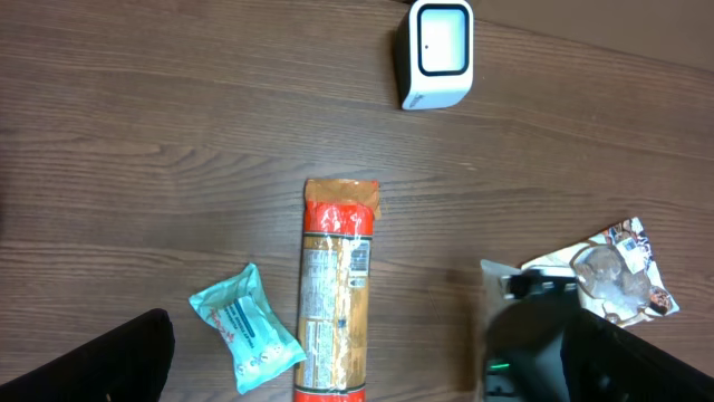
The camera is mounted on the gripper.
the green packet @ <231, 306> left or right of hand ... Left
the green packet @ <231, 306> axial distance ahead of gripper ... 0.241 m
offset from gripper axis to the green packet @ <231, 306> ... 0.143 m left / 0.211 m down
